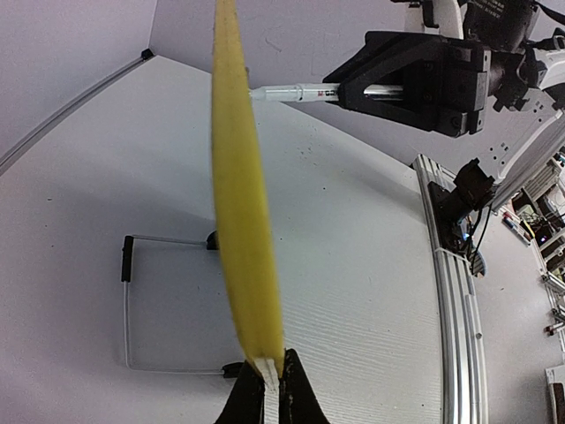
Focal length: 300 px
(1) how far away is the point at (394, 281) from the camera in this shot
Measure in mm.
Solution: 435 mm
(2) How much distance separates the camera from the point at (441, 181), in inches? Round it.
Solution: 26 in
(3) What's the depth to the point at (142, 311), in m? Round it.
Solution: 0.28 m
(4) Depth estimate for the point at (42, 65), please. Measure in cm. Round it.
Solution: 35 cm
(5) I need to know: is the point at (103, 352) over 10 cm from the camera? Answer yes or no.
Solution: yes
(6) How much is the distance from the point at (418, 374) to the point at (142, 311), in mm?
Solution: 365 mm
